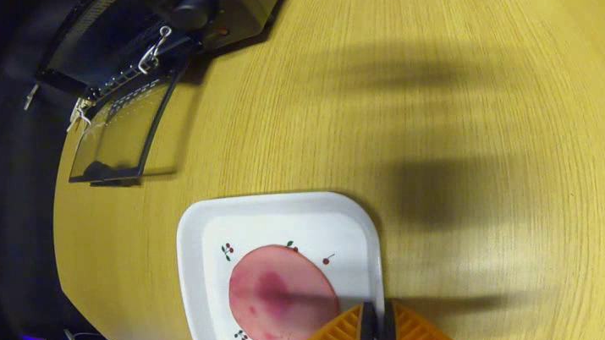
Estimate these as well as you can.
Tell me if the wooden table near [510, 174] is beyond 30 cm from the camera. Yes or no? no
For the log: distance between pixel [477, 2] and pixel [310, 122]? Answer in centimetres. 18.5 cm
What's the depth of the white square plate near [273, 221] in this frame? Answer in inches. 7.3 in
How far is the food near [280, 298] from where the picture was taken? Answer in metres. 0.169 m
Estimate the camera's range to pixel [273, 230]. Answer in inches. 7.3 in
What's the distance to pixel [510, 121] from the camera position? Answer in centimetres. 13.0 cm
